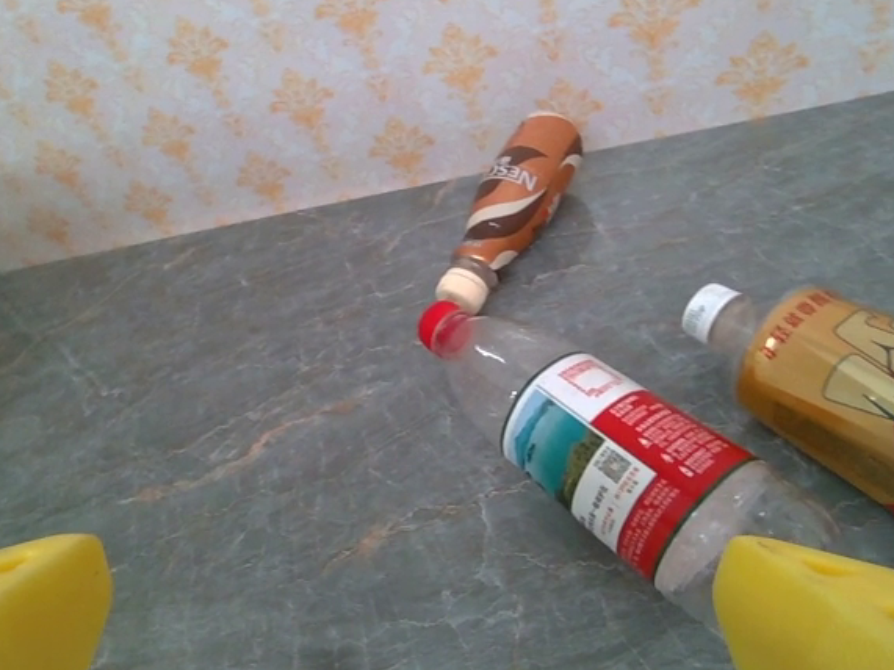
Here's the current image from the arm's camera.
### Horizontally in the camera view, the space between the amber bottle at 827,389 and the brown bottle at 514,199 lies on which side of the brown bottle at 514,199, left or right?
Right

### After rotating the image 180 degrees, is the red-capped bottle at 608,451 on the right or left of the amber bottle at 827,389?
Right

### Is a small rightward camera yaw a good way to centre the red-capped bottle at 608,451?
Yes

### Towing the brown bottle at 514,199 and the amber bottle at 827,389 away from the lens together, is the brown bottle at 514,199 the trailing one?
No

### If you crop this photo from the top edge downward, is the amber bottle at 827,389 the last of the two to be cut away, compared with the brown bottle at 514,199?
Yes

